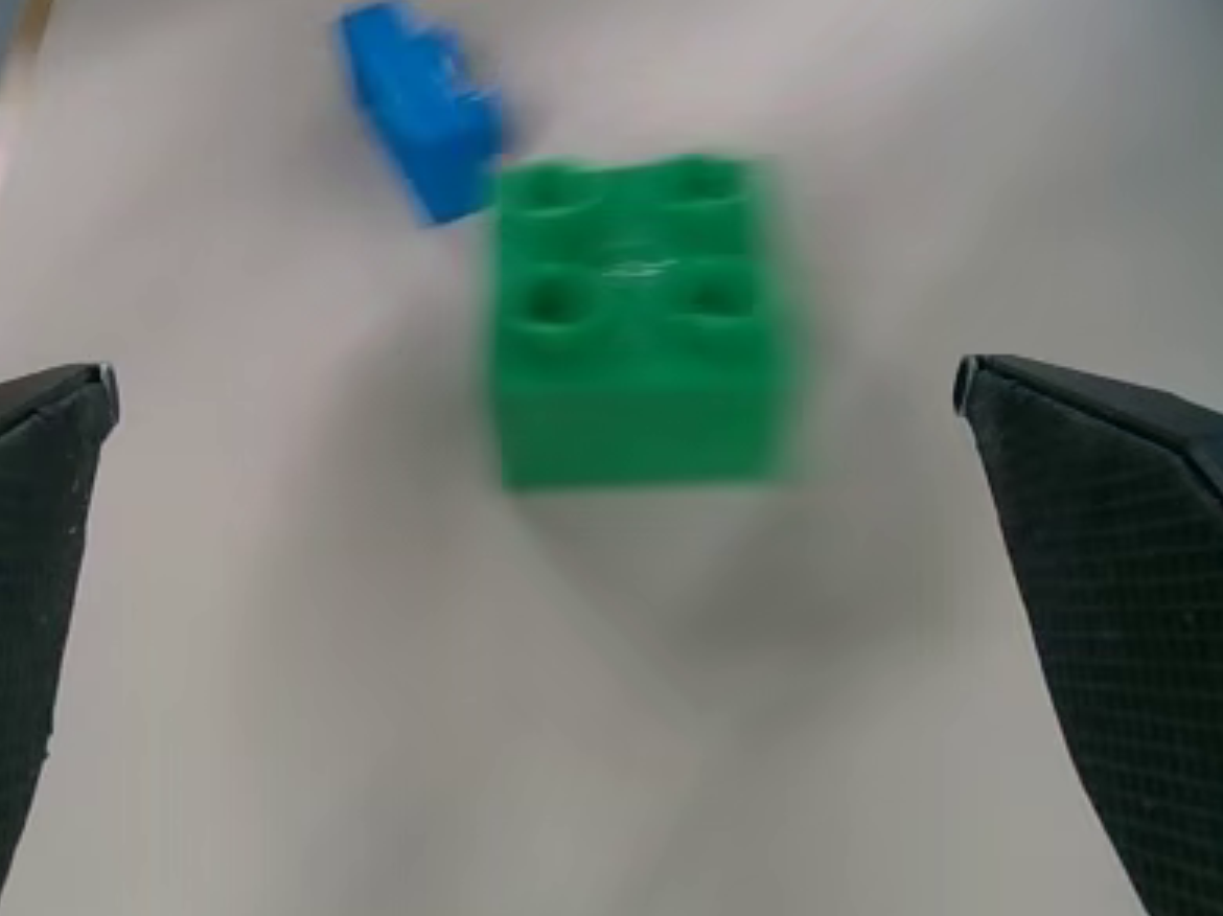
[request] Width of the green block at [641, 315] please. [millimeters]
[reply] 31
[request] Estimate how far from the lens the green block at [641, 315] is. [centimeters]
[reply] 13.4
